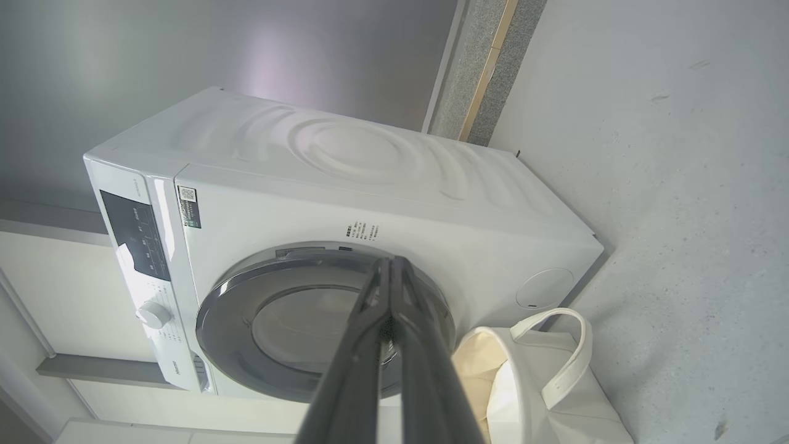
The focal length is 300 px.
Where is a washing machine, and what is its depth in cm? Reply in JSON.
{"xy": [261, 192], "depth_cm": 42.7}
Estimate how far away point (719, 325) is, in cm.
37.2
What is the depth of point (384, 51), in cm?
116.7
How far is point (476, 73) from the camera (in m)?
0.975
